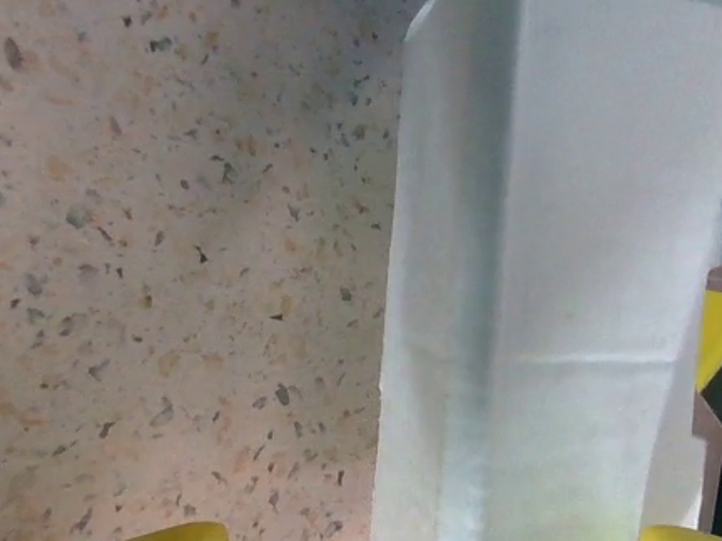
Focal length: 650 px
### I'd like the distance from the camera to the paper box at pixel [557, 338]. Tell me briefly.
I'd say 8.6 centimetres.

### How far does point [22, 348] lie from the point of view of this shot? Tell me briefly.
9.4 centimetres from the camera.

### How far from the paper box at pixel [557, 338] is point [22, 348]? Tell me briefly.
Around 7.4 centimetres, point to point.

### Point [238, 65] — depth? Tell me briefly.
The camera is 11.8 centimetres from point [238, 65].

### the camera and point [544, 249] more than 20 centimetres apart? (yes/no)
No

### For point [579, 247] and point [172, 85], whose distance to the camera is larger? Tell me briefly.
Point [172, 85] is the more distant one.

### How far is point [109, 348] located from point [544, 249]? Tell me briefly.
Looks like 6.7 centimetres.

